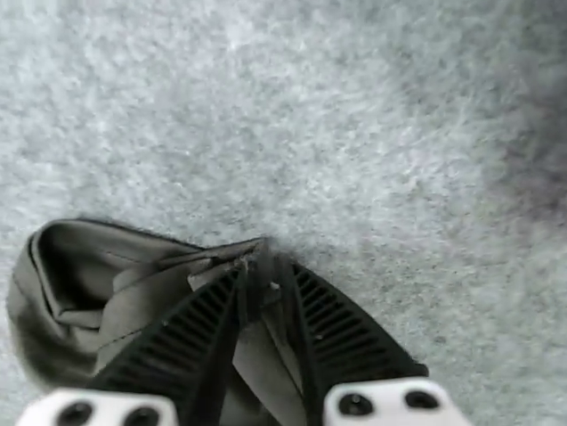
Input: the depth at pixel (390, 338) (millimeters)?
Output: 94 millimeters
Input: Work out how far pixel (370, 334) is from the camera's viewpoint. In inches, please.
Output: 3.7 inches
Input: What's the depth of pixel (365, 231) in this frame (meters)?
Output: 0.131 meters
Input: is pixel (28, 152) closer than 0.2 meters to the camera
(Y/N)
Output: Y
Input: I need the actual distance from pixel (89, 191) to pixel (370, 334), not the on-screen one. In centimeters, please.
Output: 10.0 centimeters
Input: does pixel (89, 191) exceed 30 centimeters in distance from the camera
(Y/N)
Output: N
